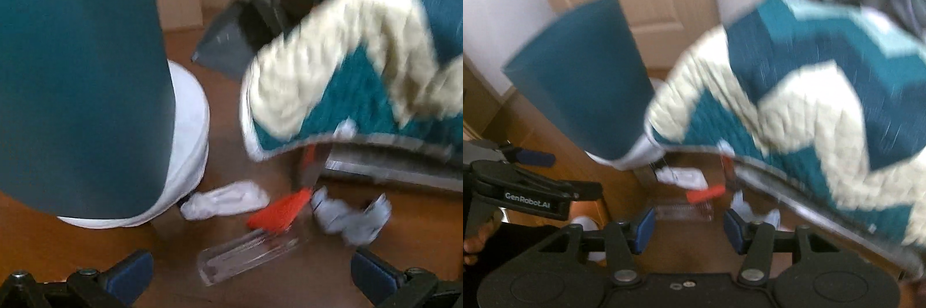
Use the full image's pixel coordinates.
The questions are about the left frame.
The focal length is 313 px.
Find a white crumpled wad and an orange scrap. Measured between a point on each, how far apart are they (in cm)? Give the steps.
White crumpled wad: pixel (225, 200), depth ≈ 51.5 cm
Orange scrap: pixel (281, 210), depth ≈ 47.6 cm
Difference in the image plane ≈ 9.0 cm
Depth difference = 51.5 − 47.6 = 3.9 cm
Total distance = √(difference in the image plane² + depth difference²) = √(9.0² + 3.9²) = 9.8 cm
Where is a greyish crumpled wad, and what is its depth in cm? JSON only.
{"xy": [352, 219], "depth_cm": 49.4}
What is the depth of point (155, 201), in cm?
35.1
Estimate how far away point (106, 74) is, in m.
0.177
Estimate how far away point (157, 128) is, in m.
0.302
